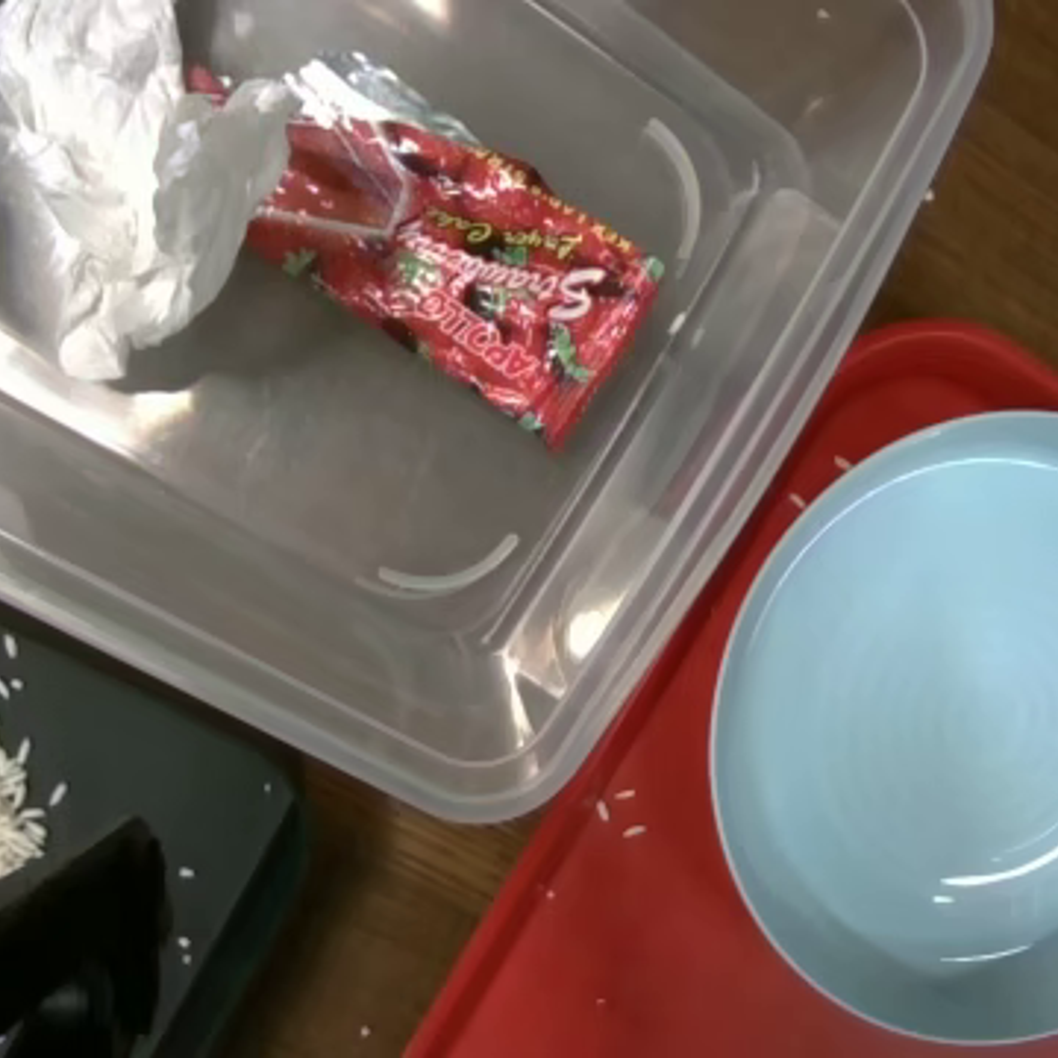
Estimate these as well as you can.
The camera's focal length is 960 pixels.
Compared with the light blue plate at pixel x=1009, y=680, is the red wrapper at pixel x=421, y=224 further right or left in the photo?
left
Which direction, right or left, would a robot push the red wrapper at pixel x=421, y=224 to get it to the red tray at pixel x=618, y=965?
right
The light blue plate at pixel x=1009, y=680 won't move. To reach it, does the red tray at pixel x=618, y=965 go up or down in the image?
up
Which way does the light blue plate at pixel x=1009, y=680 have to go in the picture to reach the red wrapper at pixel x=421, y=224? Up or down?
up
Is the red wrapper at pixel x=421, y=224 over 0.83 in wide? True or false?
true
